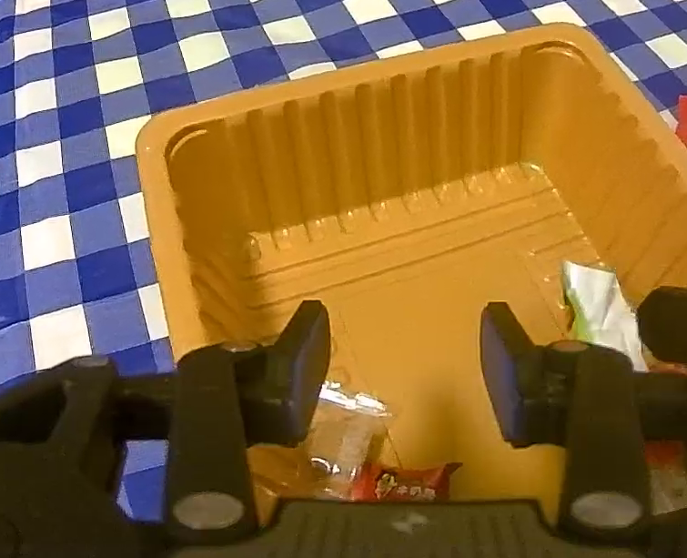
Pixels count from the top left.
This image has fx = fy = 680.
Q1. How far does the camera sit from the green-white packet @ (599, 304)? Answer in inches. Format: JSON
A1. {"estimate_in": 10.1}

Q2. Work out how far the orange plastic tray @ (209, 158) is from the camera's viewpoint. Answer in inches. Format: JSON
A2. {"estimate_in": 10.7}

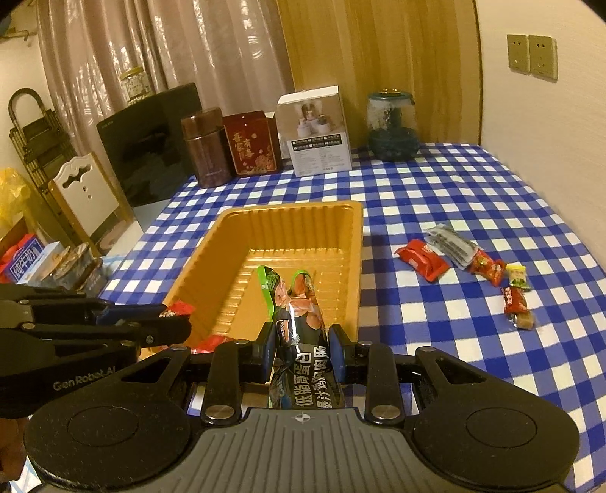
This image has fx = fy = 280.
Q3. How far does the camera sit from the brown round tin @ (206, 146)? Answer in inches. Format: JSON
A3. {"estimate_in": 23.4}

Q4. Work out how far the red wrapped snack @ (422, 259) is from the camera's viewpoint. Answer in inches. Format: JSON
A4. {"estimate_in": 12.4}

